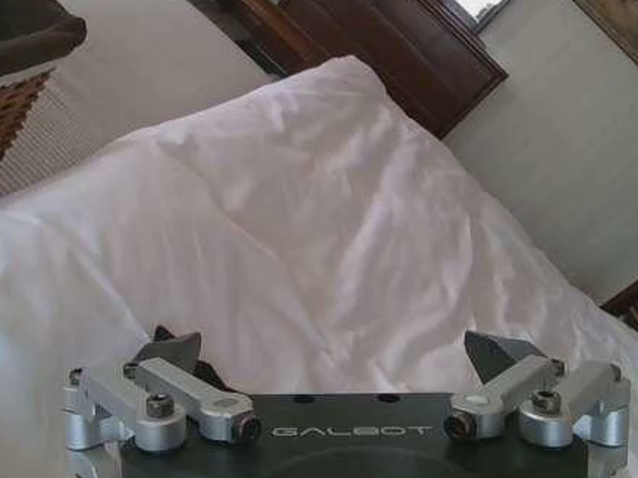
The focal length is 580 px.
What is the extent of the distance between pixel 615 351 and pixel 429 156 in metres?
0.694

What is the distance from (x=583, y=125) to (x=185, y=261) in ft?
11.318

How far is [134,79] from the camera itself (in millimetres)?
1023

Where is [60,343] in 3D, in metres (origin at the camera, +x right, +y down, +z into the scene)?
(-0.145, 0.059, 0.322)

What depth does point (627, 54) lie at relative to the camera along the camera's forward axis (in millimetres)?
3211

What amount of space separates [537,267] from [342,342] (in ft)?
3.476

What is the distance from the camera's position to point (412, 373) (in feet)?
2.109

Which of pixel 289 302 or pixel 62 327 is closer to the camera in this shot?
pixel 62 327

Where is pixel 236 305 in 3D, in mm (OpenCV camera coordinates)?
(-67, 54, 474)

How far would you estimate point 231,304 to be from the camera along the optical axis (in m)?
0.470

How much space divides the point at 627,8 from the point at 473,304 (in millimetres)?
2976

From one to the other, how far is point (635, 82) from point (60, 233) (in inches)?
141.77

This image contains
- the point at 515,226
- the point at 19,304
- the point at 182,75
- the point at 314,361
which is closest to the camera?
the point at 19,304

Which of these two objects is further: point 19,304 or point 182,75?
point 182,75

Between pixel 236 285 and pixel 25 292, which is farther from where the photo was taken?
pixel 236 285

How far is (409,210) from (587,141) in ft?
9.419

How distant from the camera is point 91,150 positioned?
0.797 m

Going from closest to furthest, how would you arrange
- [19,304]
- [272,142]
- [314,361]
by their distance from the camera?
[19,304] < [314,361] < [272,142]

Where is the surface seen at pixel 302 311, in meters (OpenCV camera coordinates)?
(-0.016, 0.069, 0.556)

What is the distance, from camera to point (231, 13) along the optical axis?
325.3 centimetres

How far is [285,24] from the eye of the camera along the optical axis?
1636 millimetres

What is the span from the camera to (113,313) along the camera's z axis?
14.34 inches

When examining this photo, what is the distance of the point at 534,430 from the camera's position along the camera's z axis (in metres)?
0.129
